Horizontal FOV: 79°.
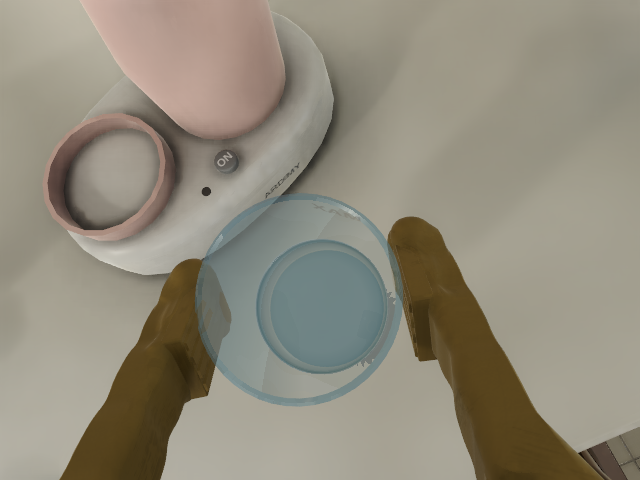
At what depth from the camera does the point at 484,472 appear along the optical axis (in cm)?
6.2

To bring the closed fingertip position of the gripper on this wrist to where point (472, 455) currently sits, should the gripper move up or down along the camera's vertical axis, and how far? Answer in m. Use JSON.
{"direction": "down", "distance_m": 0.027}

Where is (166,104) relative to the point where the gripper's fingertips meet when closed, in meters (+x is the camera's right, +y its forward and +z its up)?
(-0.072, 0.059, 0.081)

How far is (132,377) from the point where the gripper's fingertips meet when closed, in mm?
61

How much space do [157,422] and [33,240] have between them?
263 millimetres

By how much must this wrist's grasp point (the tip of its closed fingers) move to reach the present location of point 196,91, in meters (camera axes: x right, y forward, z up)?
(-0.052, 0.044, 0.081)

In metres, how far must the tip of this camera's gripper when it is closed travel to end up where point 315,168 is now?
0.149

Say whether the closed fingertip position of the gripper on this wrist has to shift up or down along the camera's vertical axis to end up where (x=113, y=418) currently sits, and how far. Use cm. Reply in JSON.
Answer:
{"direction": "down", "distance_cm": 2.5}

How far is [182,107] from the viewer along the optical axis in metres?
0.193

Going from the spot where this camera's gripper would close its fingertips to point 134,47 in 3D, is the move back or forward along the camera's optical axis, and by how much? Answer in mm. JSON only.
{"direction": "forward", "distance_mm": 23}

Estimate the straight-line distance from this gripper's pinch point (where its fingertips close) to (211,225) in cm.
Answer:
11.0

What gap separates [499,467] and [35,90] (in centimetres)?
39.6

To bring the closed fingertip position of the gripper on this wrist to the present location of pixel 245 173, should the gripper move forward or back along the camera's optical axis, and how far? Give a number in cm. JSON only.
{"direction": "forward", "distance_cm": 8.7}

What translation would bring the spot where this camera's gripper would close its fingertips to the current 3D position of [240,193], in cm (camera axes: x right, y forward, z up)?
(-4.1, 8.9, 4.0)

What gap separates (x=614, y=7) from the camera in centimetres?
26.9

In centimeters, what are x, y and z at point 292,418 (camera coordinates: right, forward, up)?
(-1.7, 23.6, -10.8)

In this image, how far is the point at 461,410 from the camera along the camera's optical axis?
0.075 metres

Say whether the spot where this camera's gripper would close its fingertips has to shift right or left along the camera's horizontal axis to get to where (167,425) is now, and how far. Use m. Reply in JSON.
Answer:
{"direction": "left", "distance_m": 0.032}

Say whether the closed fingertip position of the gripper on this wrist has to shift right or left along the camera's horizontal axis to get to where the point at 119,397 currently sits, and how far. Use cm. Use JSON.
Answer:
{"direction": "left", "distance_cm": 4.1}

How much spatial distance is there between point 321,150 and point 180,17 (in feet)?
0.451
